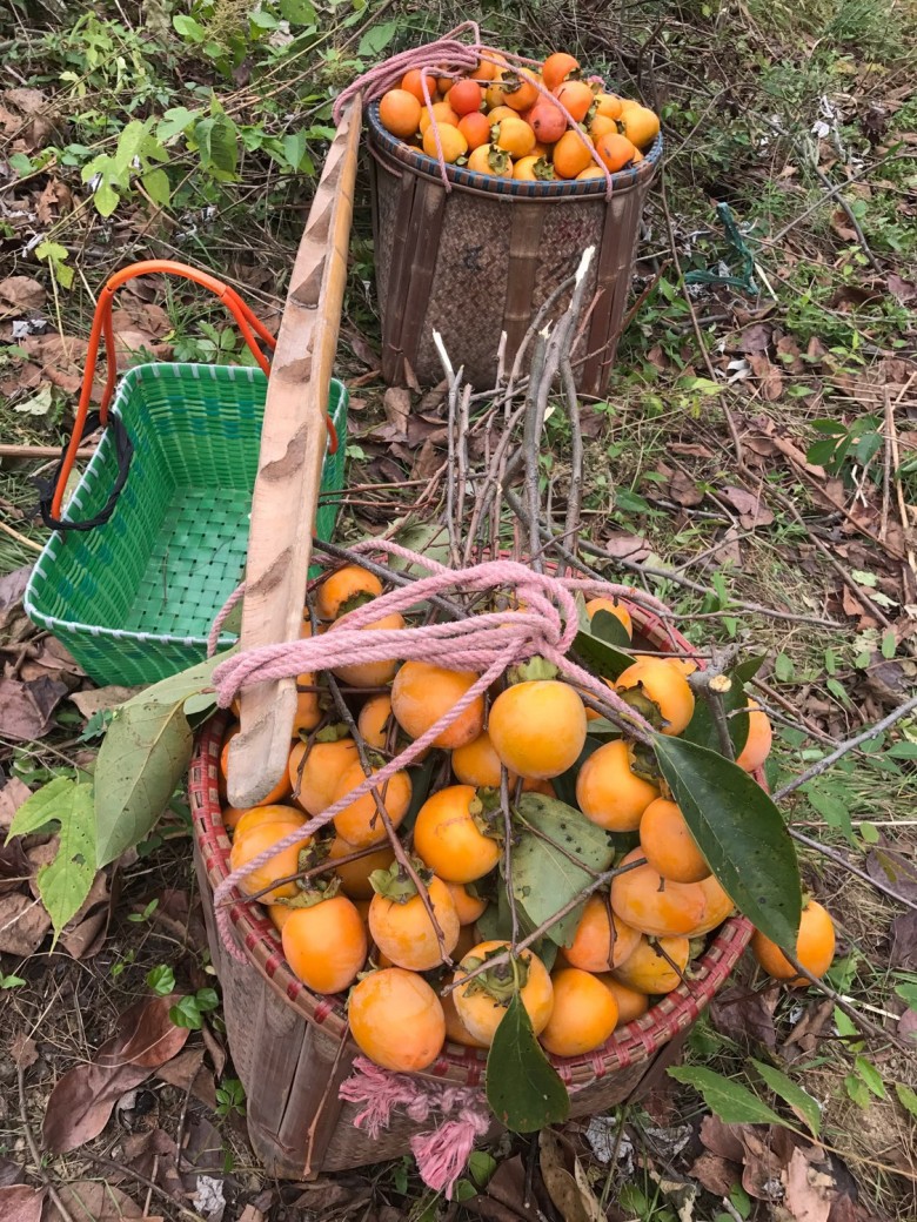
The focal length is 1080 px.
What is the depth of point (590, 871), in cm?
77.0
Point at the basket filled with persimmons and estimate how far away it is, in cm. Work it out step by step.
Pixel: (484, 864)
Edge pixels: (249, 1128), (684, 639)
Size in the image = √((684 − 249)² + (1128 − 639)²) = 654 px
Physical size ≈ 46.3 cm
Distance = focal length × physical size ÷ size in the image = 1080 × 46.3 ÷ 654 = 76.5 cm
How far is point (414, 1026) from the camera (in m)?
0.705
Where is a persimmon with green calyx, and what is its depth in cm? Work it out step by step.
Pixel: (539, 725)
Edge pixels: (536, 659), (540, 780)
Size in the image = √((540 − 536)² + (780 − 659)²) = 121 px
Physical size ≈ 7.8 cm
Distance = focal length × physical size ÷ size in the image = 1080 × 7.8 ÷ 121 = 69.6 cm
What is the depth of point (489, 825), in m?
0.752
